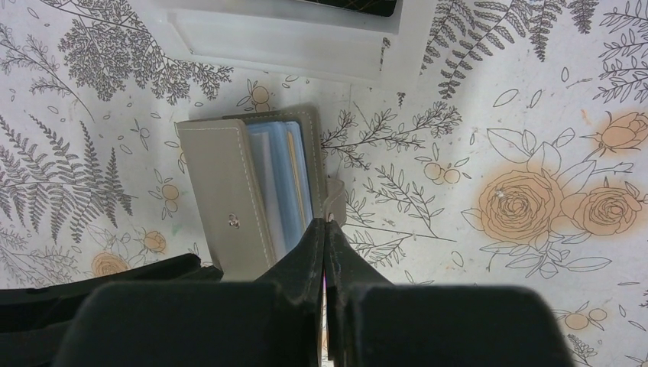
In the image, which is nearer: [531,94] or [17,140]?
[531,94]

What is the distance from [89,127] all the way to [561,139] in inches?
11.18

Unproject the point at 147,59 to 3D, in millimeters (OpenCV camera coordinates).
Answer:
(-108, -77, 198)

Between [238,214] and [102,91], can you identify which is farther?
[102,91]

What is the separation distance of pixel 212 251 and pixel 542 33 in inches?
8.32

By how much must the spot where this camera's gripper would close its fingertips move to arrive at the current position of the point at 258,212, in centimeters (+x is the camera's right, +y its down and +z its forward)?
(-3.6, -0.5, 2.6)

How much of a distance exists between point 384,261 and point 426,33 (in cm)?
13.3

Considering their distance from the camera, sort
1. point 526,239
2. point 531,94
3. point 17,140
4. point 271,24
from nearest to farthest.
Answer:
point 271,24, point 531,94, point 526,239, point 17,140

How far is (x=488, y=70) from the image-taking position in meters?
0.159

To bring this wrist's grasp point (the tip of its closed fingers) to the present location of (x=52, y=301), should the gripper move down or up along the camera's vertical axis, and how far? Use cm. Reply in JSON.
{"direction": "down", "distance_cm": 3.6}

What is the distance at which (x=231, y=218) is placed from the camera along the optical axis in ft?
0.617

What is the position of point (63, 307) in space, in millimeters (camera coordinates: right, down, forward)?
(-128, 58, 158)

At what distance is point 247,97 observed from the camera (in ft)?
0.625

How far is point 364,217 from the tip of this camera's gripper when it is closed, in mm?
52

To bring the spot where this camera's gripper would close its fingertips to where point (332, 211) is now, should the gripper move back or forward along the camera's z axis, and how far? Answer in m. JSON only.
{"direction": "forward", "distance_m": 0.043}

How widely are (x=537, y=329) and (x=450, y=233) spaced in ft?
0.540

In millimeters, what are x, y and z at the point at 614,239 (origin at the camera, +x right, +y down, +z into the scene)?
(148, 27, 168)

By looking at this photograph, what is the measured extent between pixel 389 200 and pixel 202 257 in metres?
0.137

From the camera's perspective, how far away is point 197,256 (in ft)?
0.715

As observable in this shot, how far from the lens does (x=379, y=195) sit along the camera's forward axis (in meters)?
0.190

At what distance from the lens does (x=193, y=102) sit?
19.9cm

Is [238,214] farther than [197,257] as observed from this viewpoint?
No

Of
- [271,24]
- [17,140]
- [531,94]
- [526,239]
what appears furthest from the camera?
[17,140]

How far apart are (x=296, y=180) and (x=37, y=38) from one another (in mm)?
197

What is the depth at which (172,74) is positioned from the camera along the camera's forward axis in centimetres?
19.7

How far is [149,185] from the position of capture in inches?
8.86

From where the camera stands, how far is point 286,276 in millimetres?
84
